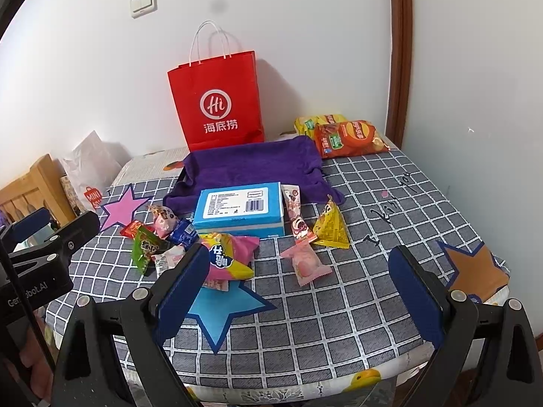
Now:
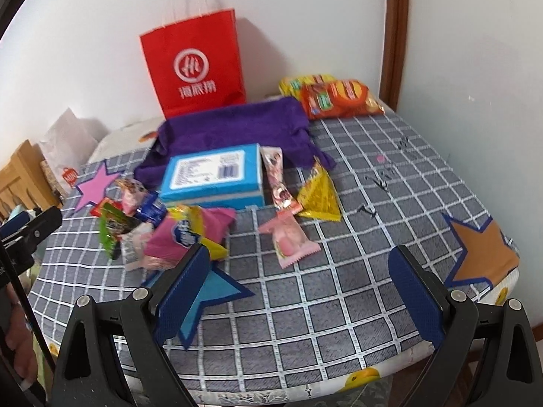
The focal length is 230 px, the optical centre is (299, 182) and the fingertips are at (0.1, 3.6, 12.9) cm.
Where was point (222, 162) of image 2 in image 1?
[248, 197]
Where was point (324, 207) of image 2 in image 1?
[336, 237]
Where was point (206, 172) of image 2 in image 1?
[235, 206]
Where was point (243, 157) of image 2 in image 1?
[267, 193]
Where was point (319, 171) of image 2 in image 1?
[332, 206]
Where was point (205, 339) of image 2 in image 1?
[233, 344]
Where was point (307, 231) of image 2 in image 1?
[320, 257]
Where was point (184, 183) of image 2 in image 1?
[215, 213]
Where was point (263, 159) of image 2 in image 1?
[283, 195]
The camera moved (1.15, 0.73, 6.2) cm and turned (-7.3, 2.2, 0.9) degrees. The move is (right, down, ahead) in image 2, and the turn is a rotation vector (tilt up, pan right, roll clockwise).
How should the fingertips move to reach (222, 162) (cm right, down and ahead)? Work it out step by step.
In image 1: (248, 197)
Lens distortion: too large to triangulate
Estimated depth ≈ 32.8 cm
Right of the camera ≈ -11.5 cm
Down from the camera ≈ -3.0 cm
Offset = (right, down, depth) - fingertips = (-11.5, -3.0, 32.8) - (0.1, 3.6, 12.9) = (-11.6, -6.6, 19.9) cm
Between the fingers? no
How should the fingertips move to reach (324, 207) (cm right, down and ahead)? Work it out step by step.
In image 1: (336, 237)
Lens distortion: small
With the camera's turn undone = (336, 237) rotated by (7.3, -2.2, -0.9) degrees = (327, 206)
Shift in x = 327 - 324 = 3 px, too small to triangulate
Estimated depth ≈ 31.8 cm
Right of the camera ≈ 3.6 cm
Down from the camera ≈ 3.4 cm
Offset = (right, down, depth) - fingertips = (3.6, 3.4, 31.8) - (0.1, 3.6, 12.9) = (3.5, -0.2, 18.9) cm
Between the fingers? no
